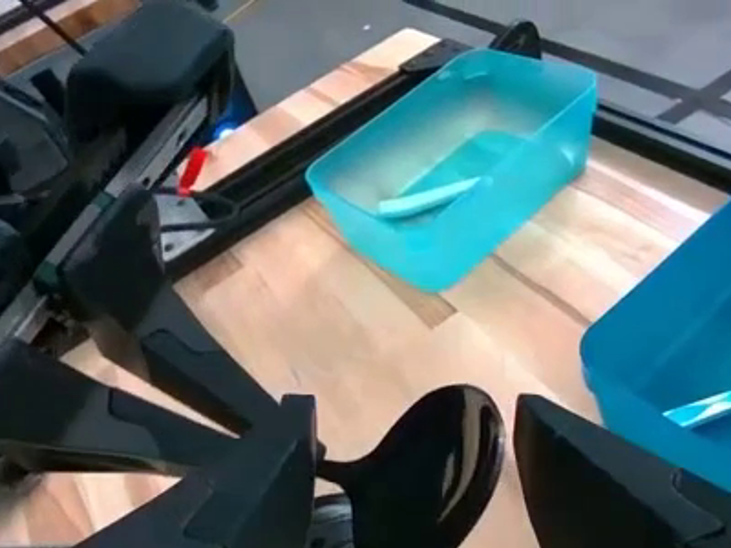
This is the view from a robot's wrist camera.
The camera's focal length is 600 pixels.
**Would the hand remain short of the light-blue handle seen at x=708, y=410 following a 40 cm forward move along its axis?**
no

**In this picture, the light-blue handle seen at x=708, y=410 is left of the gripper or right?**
right

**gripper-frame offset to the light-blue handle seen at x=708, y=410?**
0.15 m to the right, then 0.08 m down, then 0.16 m forward

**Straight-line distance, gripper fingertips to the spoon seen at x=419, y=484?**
0.02 m

